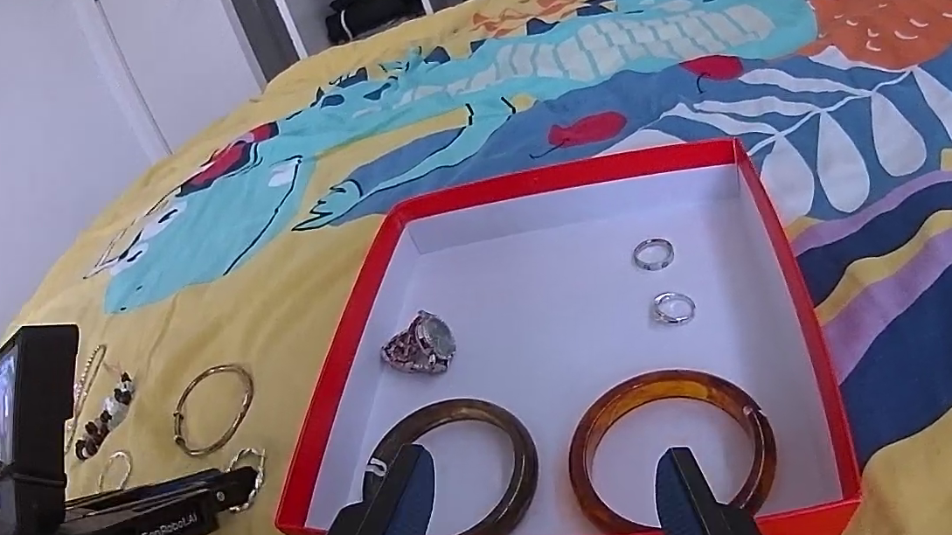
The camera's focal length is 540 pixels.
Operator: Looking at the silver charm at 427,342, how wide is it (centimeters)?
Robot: 3.2 centimetres
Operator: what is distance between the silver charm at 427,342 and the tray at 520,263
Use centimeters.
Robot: 7.6 centimetres
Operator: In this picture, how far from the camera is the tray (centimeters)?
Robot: 30.0 centimetres
